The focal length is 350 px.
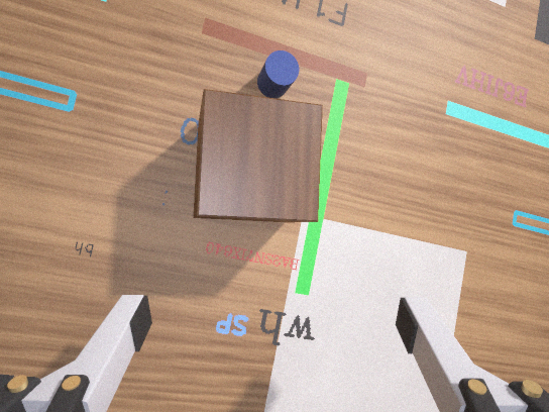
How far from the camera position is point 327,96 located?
20.0 cm

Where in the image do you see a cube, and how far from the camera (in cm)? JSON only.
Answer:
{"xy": [257, 159], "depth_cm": 13.8}

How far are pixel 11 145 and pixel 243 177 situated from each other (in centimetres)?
11.1

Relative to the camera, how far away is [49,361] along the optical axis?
0.522 feet

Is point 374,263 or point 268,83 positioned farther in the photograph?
point 374,263

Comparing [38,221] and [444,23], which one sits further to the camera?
[444,23]

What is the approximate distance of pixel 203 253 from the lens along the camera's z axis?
17.9 centimetres

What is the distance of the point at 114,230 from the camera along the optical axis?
0.17 metres

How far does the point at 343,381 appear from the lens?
0.639 ft

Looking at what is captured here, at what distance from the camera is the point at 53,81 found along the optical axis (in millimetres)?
165

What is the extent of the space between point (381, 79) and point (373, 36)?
2.5 centimetres

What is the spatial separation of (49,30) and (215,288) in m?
0.15

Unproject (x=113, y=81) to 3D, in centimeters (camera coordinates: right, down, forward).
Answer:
(-7.9, -6.1, 17.2)

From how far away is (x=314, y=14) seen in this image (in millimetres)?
201

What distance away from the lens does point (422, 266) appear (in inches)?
8.30

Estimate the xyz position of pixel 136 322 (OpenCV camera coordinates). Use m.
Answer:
(-0.050, 0.042, 0.126)

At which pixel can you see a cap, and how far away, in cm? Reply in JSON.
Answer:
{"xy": [278, 74], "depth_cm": 17.3}

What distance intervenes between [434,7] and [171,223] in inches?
8.07
